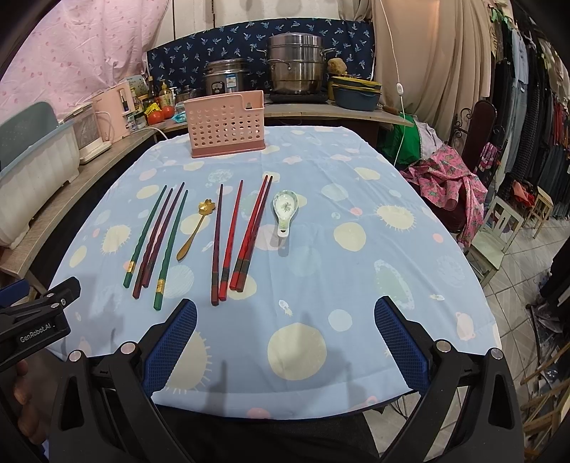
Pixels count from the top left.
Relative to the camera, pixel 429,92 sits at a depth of 926 mm.
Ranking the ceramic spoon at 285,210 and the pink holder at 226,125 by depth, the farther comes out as the pink holder.
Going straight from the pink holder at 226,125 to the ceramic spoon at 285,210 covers 289 mm.
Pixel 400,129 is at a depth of 870 mm.
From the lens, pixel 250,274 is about 241 mm away.
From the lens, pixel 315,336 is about 188 mm away.
